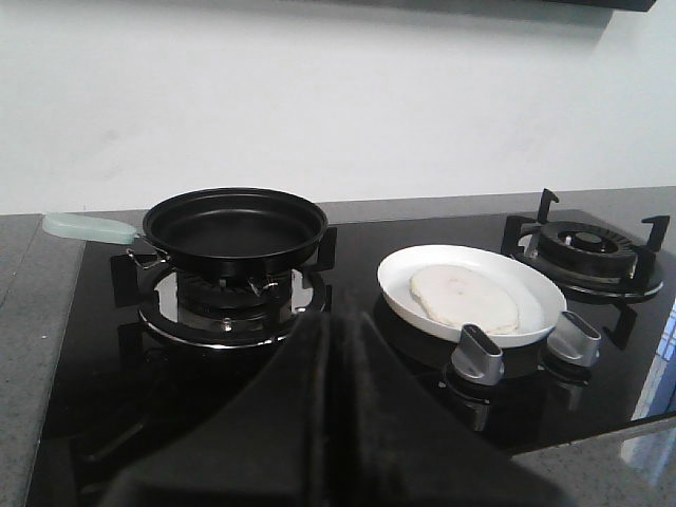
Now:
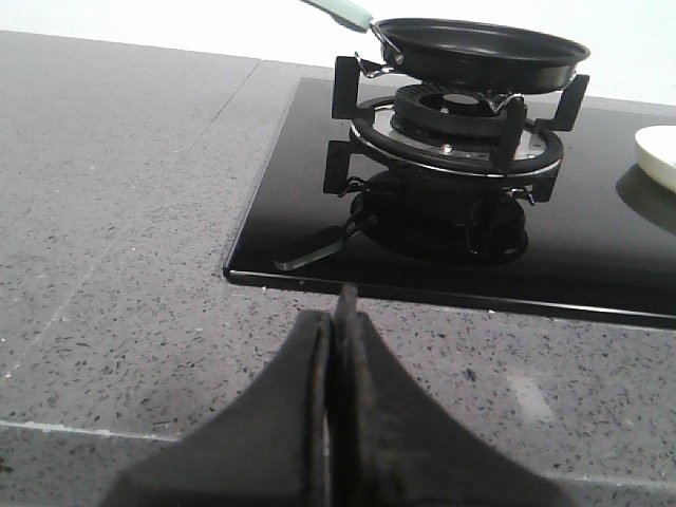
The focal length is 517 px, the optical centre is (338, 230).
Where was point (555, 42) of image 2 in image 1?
[305, 206]
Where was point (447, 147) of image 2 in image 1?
[227, 320]
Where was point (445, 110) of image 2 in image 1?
[221, 285]
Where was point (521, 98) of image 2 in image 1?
[276, 282]
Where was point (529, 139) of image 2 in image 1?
[301, 281]
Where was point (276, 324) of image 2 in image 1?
out of view
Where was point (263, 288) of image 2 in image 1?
out of view
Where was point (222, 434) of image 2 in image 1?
on the gripper
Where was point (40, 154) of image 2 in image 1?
out of view
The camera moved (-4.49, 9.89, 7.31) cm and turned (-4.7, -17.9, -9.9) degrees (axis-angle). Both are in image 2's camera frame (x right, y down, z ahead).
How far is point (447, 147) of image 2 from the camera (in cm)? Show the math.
Match in image 1: (227, 320)
Lens distortion: small
With the camera's turn undone = (227, 320) rotated by (4.7, 17.9, 9.9) degrees = (380, 269)
Parallax in y = 269 - 147 = 122 px
Pixels from centre = 269 - 230 = 39 px
Depth = (focal length * move down - pixels from centre * move ahead) / parallax = (517 * 9.89 - 39 * 7.31) / 122 = (5113.13 - 285.09) / 122 = 4828.04 / 122 = 39.6 cm
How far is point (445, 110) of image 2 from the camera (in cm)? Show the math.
Match in image 1: (221, 285)
Lens distortion: small
With the camera's turn undone = (221, 285) rotated by (4.7, 17.9, 9.9) degrees = (380, 235)
Parallax in y = 235 - 110 = 125 px
Pixels from centre = 235 - 230 = 5 px
Depth = (focal length * move down - pixels from centre * move ahead) / parallax = (517 * 9.89 - 5 * 7.31) / 125 = (5113.13 - 36.55) / 125 = 5076.58 / 125 = 40.6 cm
